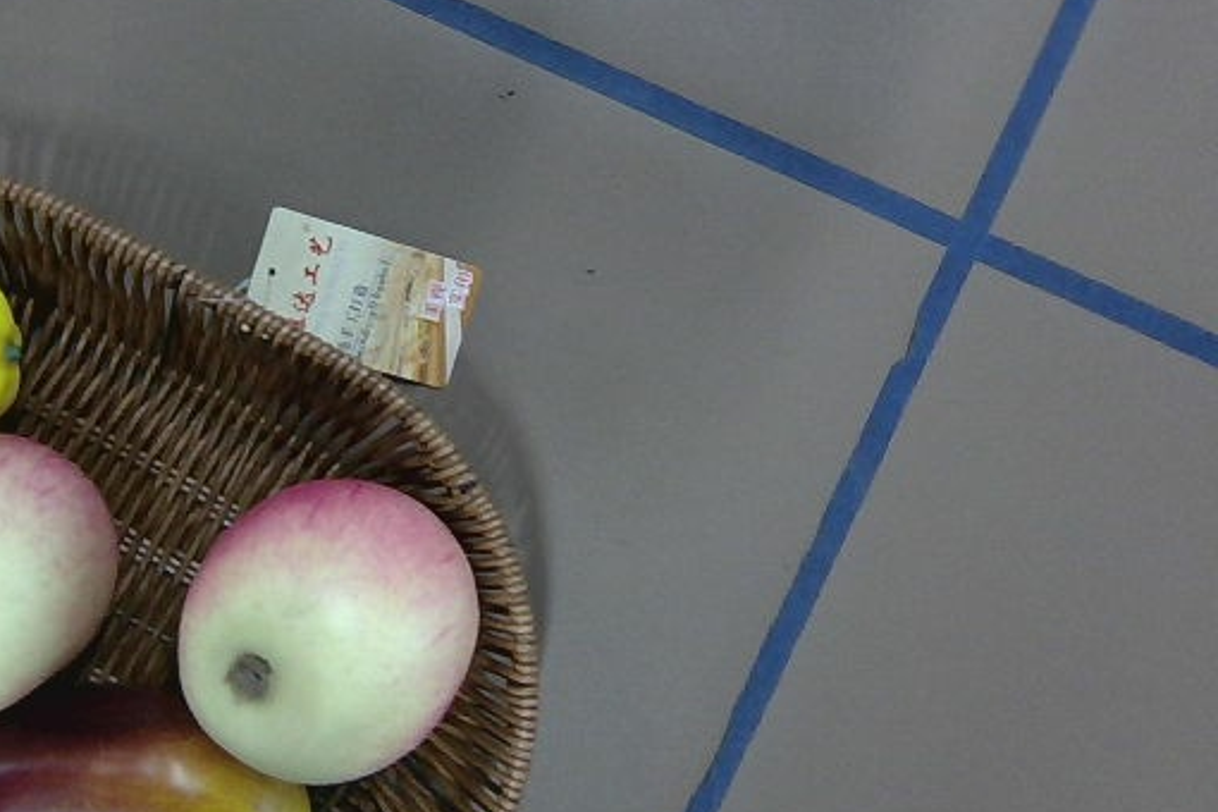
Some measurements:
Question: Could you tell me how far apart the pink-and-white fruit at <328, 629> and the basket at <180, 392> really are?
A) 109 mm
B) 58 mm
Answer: A

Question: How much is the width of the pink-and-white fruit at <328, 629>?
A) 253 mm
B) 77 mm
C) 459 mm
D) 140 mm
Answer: B

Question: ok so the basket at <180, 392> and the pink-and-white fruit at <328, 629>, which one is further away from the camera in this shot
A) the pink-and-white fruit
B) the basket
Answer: B

